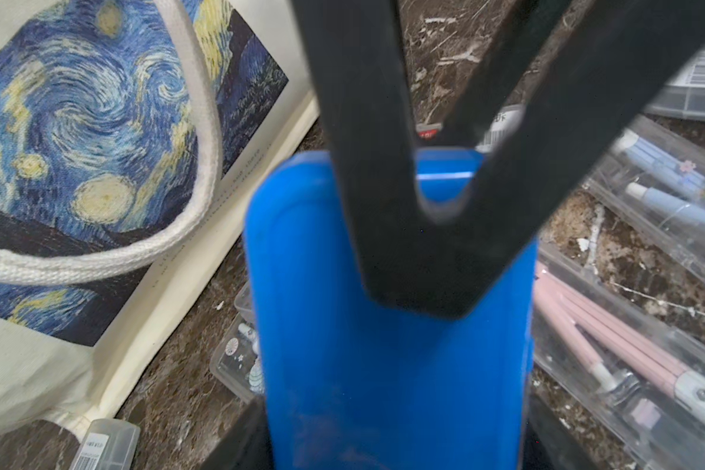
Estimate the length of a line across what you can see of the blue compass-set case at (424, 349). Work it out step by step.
True span: about 4.8 cm
Edge pixels: (259, 349), (533, 349)
Span in the image = 533 - 259 = 274 px
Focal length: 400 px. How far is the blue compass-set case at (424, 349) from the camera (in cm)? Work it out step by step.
Depth = focal length * true span / span in the image = 400 * 4.8 / 274 = 7.0 cm
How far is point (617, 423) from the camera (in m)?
0.16
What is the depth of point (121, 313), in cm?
26.4
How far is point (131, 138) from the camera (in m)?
0.24
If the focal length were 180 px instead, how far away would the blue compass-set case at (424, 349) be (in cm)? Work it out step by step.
Depth = focal length * true span / span in the image = 180 * 4.8 / 274 = 3.2 cm
